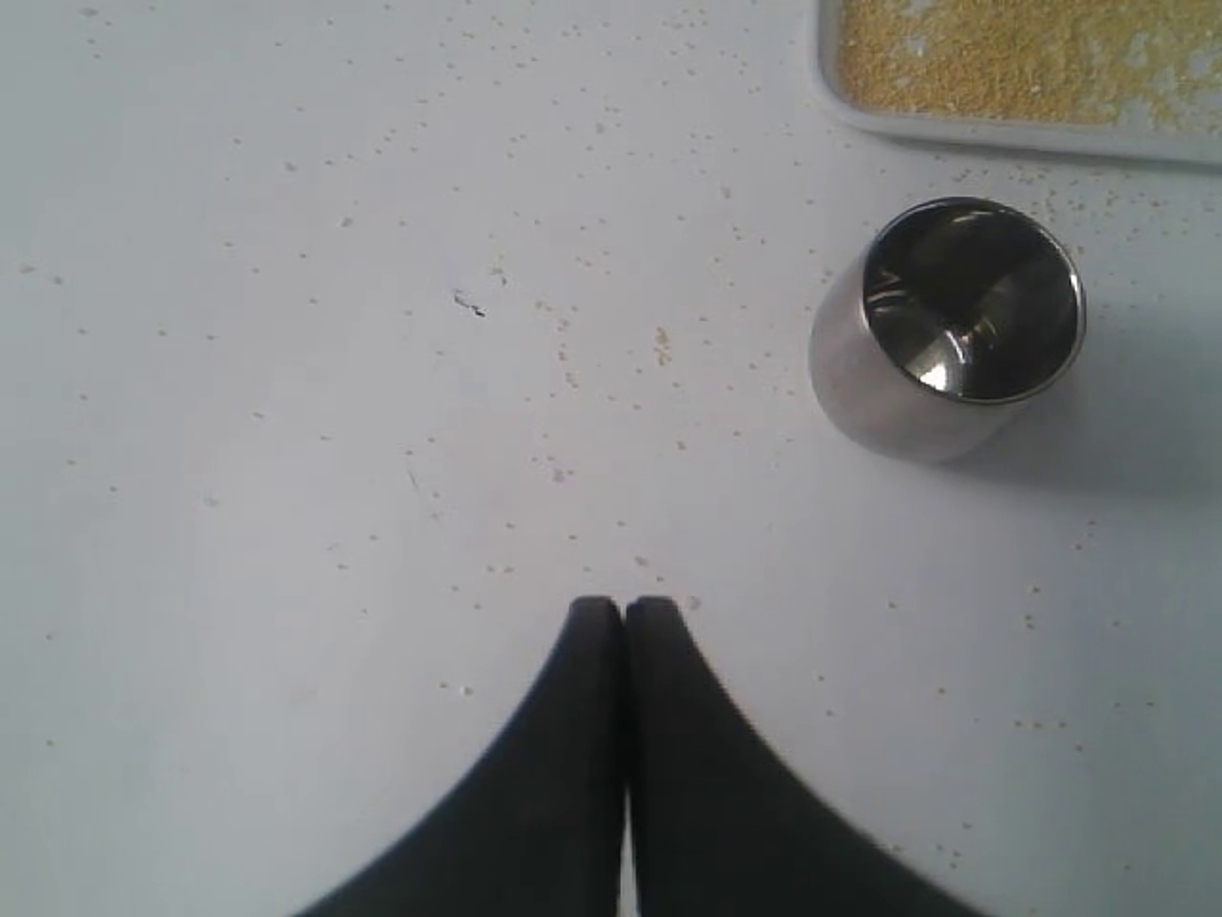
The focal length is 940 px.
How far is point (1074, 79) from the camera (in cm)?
38.2
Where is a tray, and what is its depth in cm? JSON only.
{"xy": [1156, 144], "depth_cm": 37.0}
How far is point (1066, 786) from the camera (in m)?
0.30
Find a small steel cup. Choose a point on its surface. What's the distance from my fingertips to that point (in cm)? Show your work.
Where the fingertips would meet: at (621, 666), depth: about 12.0 cm
Small steel cup: at (951, 323), depth: about 33.6 cm
Forward = object depth - fingertip depth = 33.6 - 12.0 = 21.6 cm
Right of the fingertips: about 12.0 cm
Down from the fingertips: about -6.5 cm
Total distance = sqrt(forward^2 + right^2 + down^2) = sqrt(21.6^2 + 12.0^2 + (-6.5)^2) = 25.6 cm
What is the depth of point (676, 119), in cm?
37.8
